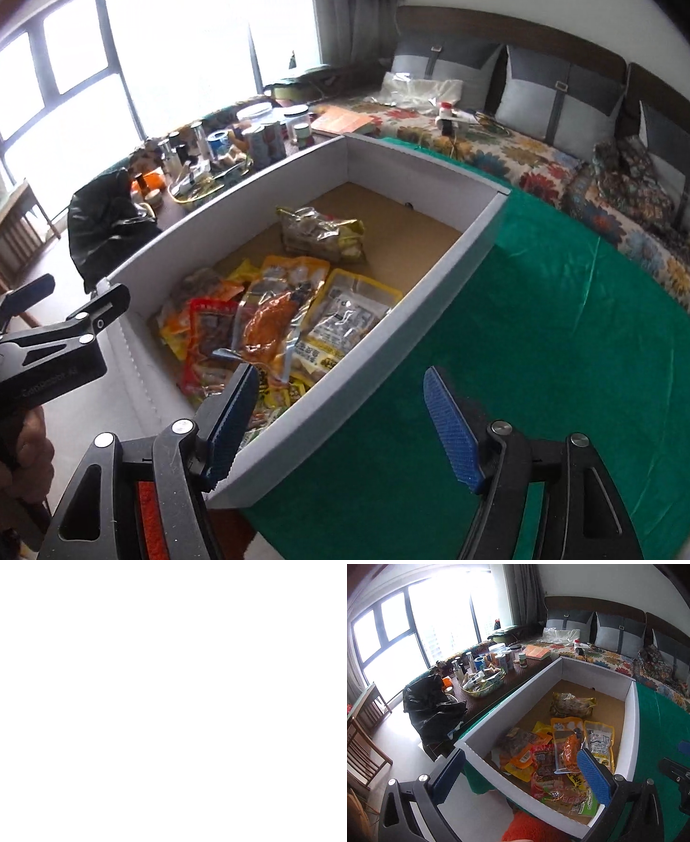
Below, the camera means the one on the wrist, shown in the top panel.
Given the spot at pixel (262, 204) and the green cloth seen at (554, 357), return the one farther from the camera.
the spot at pixel (262, 204)
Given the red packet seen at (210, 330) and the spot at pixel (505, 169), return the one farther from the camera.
the spot at pixel (505, 169)
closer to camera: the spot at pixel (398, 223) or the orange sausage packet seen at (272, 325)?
the orange sausage packet seen at (272, 325)
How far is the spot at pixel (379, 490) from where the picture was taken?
about 21.2 centimetres
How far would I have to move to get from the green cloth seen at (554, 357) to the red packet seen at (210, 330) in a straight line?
about 40.6 centimetres
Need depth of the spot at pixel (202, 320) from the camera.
about 30.3 centimetres
